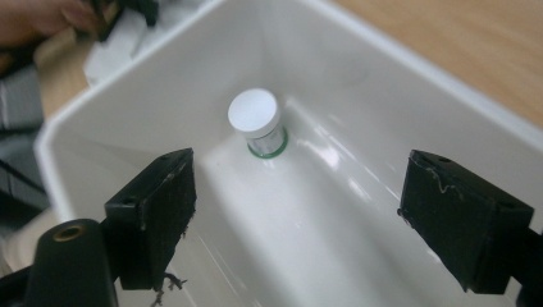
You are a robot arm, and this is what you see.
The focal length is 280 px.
<question>Give the depth of the small jar relative to the camera. I need it in centimeters. Tell me briefly.</question>
<answer>It's about 22.1 cm away.</answer>
<question>Jaw opening for the small jar? I need it in centimeters. Tell me briefly.</question>
<answer>Close to 3.3 cm.</answer>
